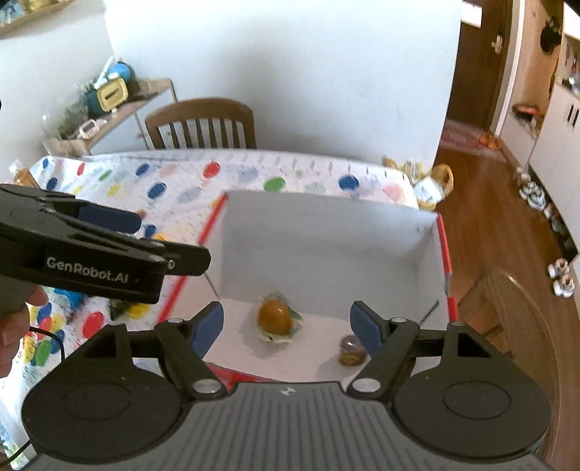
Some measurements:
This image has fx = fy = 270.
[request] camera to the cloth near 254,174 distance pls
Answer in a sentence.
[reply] It's about 52 cm away.
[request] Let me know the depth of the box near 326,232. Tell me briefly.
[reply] Somewhere near 35 cm.
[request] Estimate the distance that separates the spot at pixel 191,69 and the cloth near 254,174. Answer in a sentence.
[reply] It comes to 89 cm.
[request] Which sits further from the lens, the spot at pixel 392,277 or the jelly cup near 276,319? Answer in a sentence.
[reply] The spot at pixel 392,277 is further.
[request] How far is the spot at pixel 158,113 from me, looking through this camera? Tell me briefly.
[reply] Estimated at 81 cm.
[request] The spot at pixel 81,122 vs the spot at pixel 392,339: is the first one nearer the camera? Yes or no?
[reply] No.
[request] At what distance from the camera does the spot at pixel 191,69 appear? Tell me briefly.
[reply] Maybe 100 cm.
